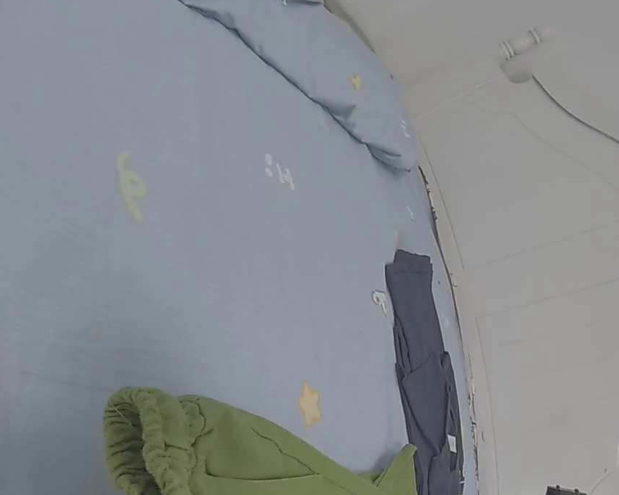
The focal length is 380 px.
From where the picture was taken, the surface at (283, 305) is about 33 centimeters away.
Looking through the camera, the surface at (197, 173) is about 30 centimeters away.
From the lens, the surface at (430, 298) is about 75 centimeters away.
